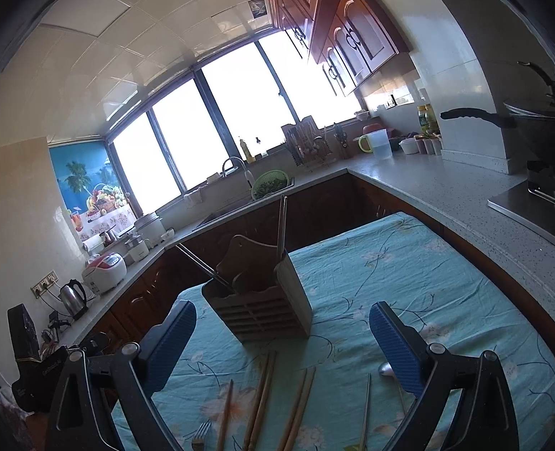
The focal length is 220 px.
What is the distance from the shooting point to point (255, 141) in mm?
1788

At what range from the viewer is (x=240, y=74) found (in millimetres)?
1634

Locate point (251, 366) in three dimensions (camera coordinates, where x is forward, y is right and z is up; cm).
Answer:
(30.2, -4.4, -22.7)

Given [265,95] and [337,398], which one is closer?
[337,398]

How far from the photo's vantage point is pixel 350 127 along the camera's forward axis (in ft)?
5.231

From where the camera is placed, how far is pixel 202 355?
367 mm

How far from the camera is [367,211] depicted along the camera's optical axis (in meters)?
1.095

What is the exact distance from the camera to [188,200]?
75.24 inches

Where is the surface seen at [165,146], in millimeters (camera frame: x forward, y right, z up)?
(1867, -1090, 784)

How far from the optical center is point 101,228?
60.03 inches

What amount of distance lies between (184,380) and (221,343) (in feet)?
0.366

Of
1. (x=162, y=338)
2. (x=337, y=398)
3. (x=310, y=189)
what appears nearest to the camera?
(x=162, y=338)

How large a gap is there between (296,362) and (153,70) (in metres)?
2.222

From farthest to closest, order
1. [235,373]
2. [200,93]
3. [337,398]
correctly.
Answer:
1. [200,93]
2. [235,373]
3. [337,398]

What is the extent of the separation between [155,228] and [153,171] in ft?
2.220

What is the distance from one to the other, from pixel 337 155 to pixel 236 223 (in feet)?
2.969

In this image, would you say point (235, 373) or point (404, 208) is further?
point (404, 208)

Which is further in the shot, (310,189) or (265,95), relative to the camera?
(265,95)

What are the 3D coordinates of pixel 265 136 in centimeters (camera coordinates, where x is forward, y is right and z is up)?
(180.8, -10.5, 77.5)

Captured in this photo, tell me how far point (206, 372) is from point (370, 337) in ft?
0.949

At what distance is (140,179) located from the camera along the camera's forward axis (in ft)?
6.530

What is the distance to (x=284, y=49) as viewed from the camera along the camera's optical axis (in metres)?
1.548

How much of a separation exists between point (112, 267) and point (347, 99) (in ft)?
7.142
